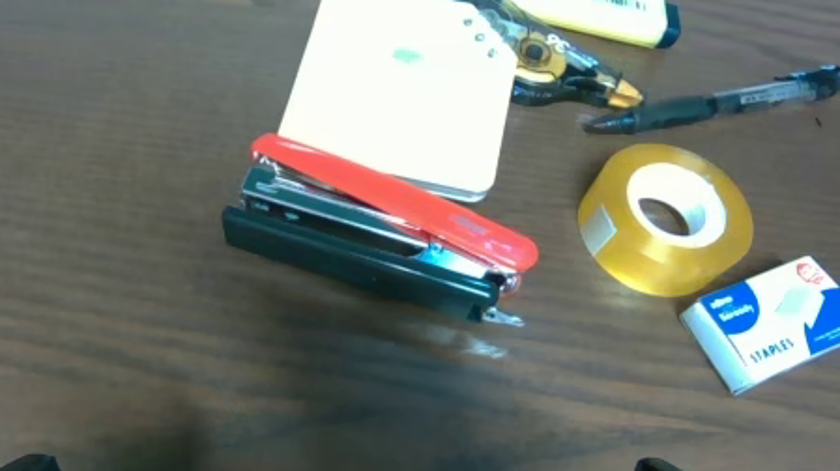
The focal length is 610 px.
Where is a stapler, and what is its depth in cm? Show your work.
Pixel: (328, 217)
Edges: (243, 186), (518, 278)
Span in pixels = sqrt((518 - 243)**2 + (278 - 186)**2) = 290 px
True span ~ 9.5 cm
Depth = focal length * true span / span in pixels = 610 * 9.5 / 290 = 20.0 cm
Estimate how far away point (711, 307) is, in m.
0.198
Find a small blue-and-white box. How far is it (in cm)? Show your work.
Pixel: (781, 318)
Edges: (754, 276), (795, 365)
Span in pixels = sqrt((795 - 754)**2 + (365 - 276)**2) = 98 px
True span ~ 3.1 cm
Depth = focal length * true span / span in pixels = 610 * 3.1 / 98 = 19.3 cm
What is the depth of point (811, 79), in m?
0.269
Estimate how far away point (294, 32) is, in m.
0.265
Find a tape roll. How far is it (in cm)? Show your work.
Pixel: (665, 264)
Edges: (598, 178), (731, 265)
Span in pixels = sqrt((731 - 598)**2 + (265 - 178)**2) = 159 px
True span ~ 5.3 cm
Depth = focal length * true span / span in pixels = 610 * 5.3 / 159 = 20.3 cm
